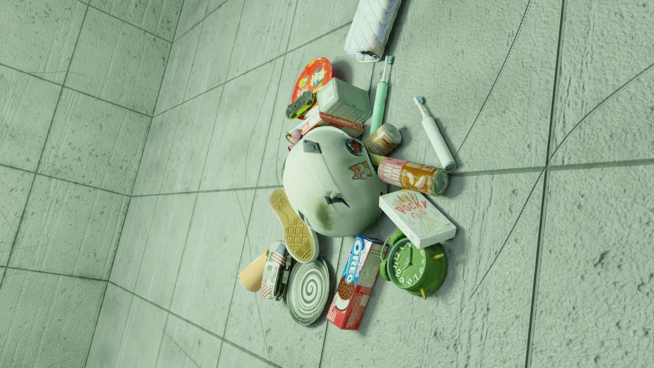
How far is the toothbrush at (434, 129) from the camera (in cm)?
100.9
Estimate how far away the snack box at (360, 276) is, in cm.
104.3
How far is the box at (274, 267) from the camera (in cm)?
127.7
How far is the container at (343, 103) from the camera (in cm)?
121.9
